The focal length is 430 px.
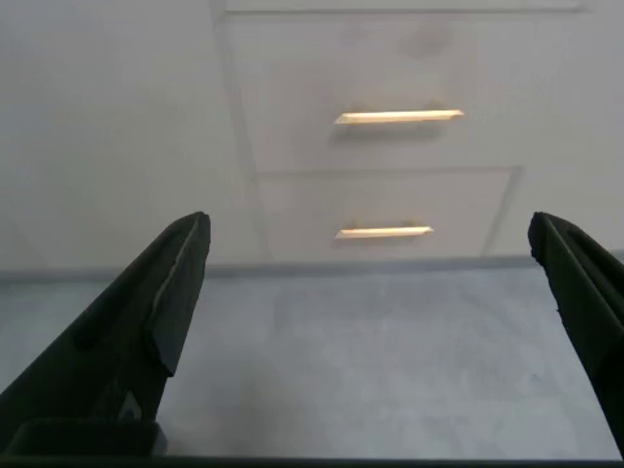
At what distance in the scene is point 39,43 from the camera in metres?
0.499

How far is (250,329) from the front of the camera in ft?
2.632

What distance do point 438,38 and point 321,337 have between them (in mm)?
530

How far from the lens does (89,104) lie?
22.07 inches

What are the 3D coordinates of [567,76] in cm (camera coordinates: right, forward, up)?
(34.8, 55.5, 21.6)

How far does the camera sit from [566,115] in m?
0.602

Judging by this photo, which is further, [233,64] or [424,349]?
[424,349]

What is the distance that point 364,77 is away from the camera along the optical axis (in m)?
0.546

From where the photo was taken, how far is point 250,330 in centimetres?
80.0

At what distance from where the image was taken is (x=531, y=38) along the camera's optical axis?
0.514 meters

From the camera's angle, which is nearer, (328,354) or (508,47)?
(508,47)

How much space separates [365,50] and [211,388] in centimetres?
58.5

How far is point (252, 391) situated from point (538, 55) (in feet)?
2.188

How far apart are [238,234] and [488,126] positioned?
1.470 feet

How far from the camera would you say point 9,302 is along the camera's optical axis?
86.0cm

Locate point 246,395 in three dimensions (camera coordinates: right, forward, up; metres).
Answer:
(-0.110, 0.727, -0.273)

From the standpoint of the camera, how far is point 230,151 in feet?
2.061

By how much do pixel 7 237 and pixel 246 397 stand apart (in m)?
0.480

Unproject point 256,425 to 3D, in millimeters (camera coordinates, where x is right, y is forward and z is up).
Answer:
(-89, 704, -314)

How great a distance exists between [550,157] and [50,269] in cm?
93.6
